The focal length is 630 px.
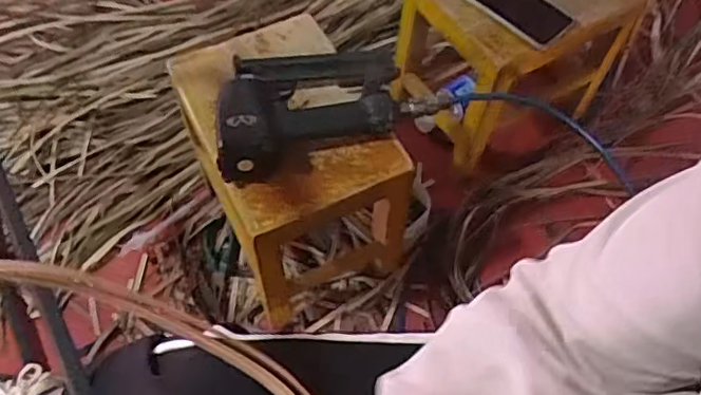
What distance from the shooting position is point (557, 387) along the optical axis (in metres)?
0.303

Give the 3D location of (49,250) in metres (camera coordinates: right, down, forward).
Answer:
(-0.435, 0.077, 0.910)

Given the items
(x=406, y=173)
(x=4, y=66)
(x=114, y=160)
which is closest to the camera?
(x=406, y=173)

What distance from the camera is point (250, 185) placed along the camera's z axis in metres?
0.667

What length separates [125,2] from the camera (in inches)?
48.70

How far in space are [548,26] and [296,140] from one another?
2.121 ft

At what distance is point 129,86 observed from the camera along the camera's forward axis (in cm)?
104.8

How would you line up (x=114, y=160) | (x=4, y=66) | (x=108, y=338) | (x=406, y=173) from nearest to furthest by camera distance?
(x=406, y=173), (x=108, y=338), (x=114, y=160), (x=4, y=66)

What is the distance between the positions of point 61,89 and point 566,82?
0.799 metres

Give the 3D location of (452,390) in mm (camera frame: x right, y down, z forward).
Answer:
(47, 89, 292)

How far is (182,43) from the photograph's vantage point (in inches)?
43.72

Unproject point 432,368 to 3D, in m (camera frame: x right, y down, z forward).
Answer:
(0.039, 0.081, 0.299)

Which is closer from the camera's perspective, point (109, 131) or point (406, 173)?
point (406, 173)

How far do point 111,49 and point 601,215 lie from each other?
869mm

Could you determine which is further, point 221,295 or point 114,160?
point 114,160

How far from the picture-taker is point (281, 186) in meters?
0.674

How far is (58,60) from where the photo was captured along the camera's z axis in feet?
3.588

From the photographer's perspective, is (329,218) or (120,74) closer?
(329,218)

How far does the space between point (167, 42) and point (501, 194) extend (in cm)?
62.6

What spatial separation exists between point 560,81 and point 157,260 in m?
0.630

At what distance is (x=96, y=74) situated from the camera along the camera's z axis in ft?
3.493

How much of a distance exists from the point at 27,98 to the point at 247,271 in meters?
0.475

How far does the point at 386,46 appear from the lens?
1.162 metres
